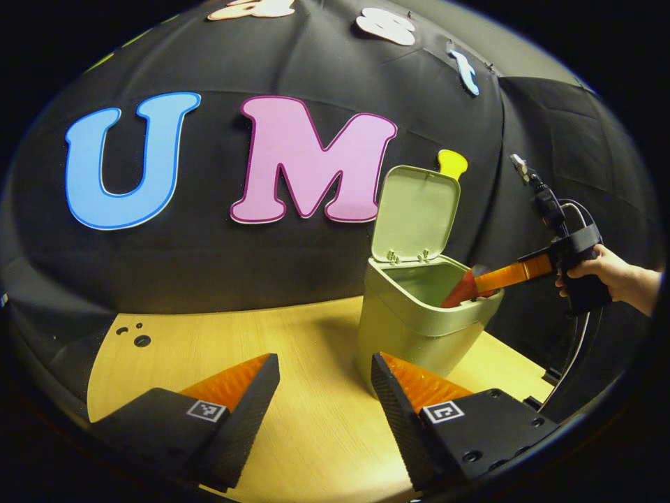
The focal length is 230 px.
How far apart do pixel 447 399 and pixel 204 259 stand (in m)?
0.489

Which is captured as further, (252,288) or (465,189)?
(465,189)

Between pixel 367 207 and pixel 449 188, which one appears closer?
pixel 449 188

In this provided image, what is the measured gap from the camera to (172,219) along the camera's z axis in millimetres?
352

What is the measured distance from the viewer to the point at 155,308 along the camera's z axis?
0.428 metres

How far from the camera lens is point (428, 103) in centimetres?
44.7

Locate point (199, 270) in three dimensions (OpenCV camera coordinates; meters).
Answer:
(-0.302, 0.046, 0.431)

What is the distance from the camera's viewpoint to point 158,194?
301mm

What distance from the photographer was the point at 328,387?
0.365 metres

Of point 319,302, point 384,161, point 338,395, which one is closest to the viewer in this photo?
point 338,395

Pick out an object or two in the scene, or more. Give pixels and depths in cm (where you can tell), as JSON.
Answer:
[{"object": "cable", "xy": [577, 350]}, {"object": "pale green garbage bin", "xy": [413, 329], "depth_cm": 26.0}, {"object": "wooden desktop", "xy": [294, 336], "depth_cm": 50.0}]

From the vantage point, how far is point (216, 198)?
373mm

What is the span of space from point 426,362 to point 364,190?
1.348 feet

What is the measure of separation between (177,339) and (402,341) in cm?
50.2

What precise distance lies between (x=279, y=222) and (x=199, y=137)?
0.261 metres

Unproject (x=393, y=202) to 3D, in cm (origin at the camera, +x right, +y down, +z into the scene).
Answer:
(10.2, -9.8, 37.3)

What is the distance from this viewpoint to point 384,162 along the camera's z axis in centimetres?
48.9

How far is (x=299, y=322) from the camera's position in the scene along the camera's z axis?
1.814 feet
